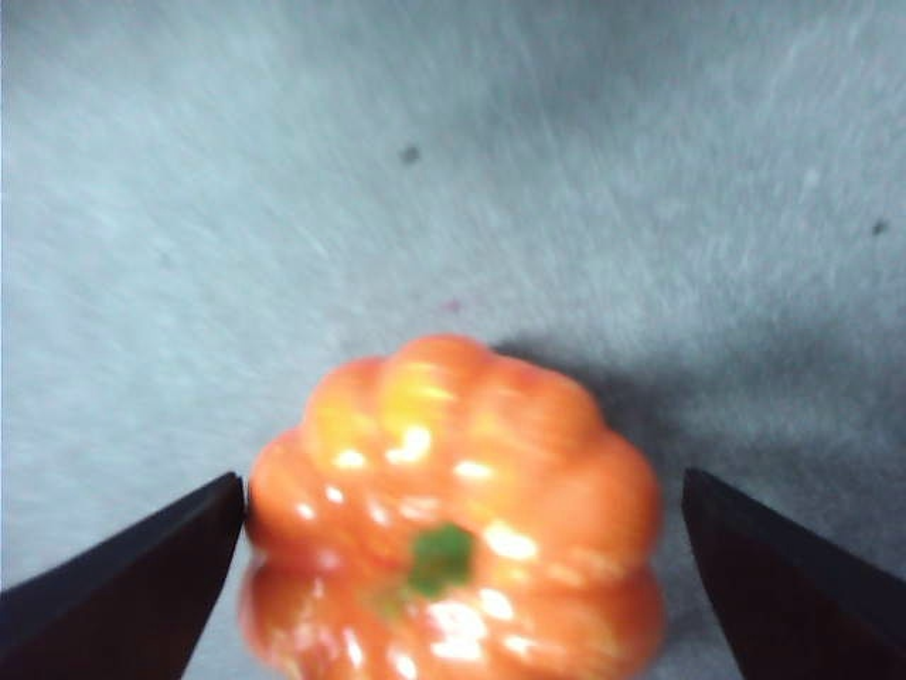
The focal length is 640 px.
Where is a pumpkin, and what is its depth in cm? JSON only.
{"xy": [453, 438], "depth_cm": 10.7}
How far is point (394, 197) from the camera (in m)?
0.172
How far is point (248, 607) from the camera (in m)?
0.114
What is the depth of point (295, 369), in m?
0.168
